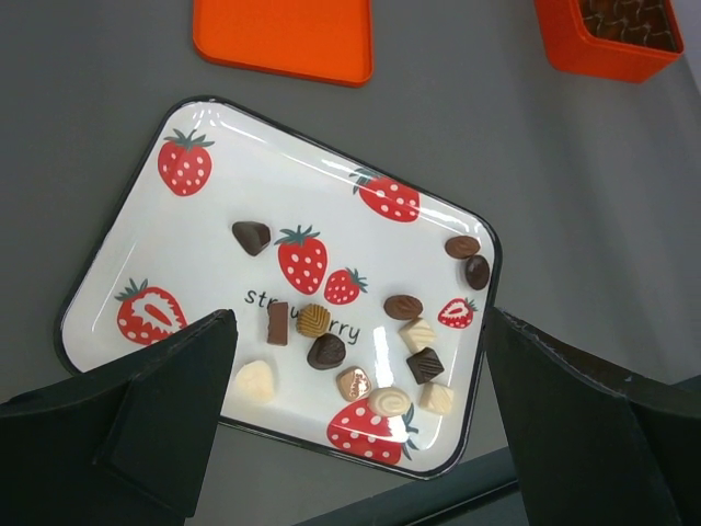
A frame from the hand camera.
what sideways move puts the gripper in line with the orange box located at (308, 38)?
left: 56 mm
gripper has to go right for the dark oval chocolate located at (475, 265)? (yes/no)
yes
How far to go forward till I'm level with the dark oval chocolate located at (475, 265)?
197 mm
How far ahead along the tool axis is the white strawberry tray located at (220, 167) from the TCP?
235 mm
